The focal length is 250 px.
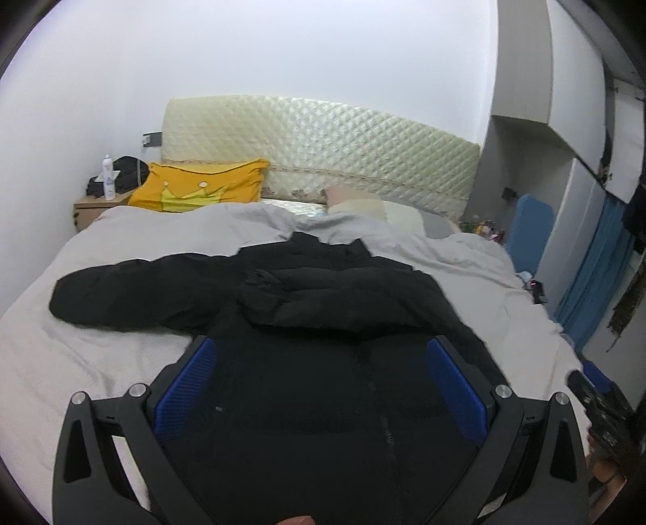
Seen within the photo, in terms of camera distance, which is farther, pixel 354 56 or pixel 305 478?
pixel 354 56

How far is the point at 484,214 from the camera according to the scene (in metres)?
1.265

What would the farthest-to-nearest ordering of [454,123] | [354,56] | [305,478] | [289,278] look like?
[454,123], [354,56], [289,278], [305,478]

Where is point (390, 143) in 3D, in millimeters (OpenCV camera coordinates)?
(337, -588, 1050)

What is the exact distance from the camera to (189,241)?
588 mm

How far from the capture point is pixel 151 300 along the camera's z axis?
36.4 centimetres

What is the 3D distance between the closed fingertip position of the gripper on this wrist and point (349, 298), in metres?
0.273

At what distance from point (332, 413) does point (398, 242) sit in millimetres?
614

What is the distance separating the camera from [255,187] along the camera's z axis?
0.983 metres

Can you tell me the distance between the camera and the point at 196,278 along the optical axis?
1.374 feet

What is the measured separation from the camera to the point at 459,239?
874 millimetres

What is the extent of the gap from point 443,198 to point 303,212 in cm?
76.2

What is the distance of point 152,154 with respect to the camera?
42.01 inches

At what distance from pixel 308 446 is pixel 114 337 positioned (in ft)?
1.258

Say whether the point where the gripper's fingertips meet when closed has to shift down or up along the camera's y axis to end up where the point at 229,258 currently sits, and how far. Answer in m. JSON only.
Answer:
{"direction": "up", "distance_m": 0.051}

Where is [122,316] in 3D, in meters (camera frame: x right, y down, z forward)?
(-0.358, 0.091, 0.337)

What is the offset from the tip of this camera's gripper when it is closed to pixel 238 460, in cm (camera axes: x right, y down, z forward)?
(-8.4, 16.7, 5.9)

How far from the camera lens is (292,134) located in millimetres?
1024

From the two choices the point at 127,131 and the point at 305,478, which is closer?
the point at 305,478

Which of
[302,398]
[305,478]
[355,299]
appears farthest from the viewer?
[355,299]

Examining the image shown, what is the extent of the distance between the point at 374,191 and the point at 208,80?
3.414ft

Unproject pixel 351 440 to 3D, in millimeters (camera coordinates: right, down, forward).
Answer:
(35, 197, 230)

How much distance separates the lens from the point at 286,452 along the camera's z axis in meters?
0.209

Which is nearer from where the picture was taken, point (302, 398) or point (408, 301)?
point (302, 398)

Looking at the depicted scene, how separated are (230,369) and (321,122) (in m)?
1.078

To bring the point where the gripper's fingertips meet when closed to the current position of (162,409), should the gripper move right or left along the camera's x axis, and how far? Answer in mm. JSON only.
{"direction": "left", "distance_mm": 52}

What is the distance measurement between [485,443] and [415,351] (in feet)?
1.197
